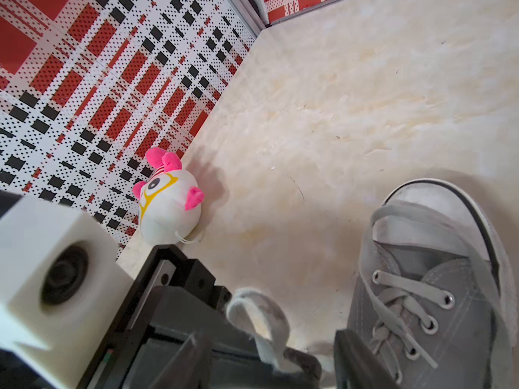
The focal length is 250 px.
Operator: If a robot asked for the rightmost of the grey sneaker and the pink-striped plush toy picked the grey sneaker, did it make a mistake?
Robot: no
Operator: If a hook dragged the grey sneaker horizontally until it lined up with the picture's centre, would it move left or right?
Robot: left
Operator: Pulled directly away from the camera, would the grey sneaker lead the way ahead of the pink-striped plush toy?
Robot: no
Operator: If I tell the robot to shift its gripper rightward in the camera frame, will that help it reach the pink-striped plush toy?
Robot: no
